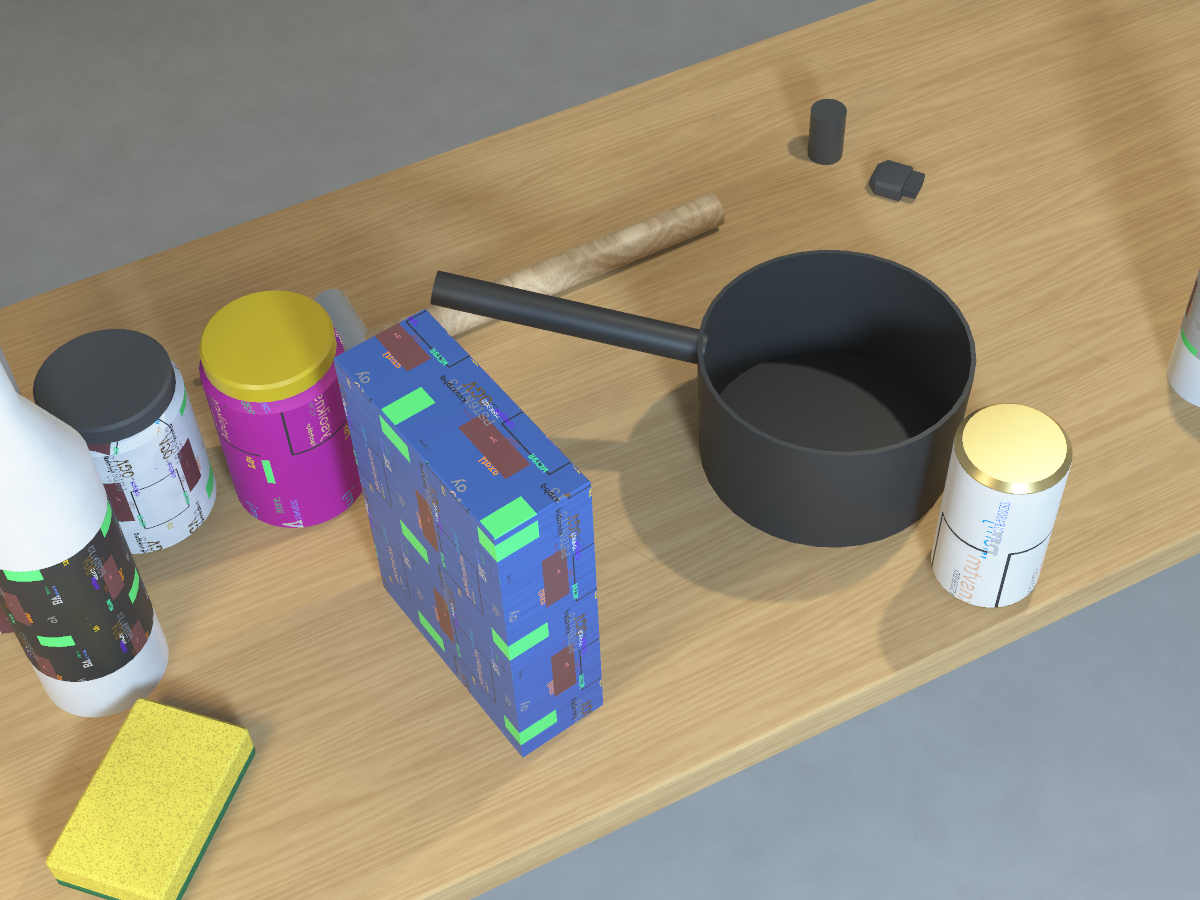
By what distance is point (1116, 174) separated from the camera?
4.279ft

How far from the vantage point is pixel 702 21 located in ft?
8.50

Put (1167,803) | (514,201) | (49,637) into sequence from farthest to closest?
1. (1167,803)
2. (514,201)
3. (49,637)

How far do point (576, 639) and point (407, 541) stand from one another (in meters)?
0.11

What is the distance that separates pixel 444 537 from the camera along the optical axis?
3.008ft

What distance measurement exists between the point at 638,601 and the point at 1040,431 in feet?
0.86

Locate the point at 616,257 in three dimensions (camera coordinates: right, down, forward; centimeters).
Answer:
(1.2, -13.6, 123.9)

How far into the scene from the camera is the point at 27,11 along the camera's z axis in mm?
2655

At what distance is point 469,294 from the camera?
1.08 meters

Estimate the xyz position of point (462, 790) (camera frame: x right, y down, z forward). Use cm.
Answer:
(-7.8, 19.4, 100.0)

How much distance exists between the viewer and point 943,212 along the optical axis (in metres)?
1.28

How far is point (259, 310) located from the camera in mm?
1052

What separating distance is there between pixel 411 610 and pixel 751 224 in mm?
411

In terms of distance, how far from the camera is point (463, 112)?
247.9 cm

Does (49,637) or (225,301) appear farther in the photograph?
(225,301)

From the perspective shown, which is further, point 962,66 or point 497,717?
point 962,66

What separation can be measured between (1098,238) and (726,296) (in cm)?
32.0
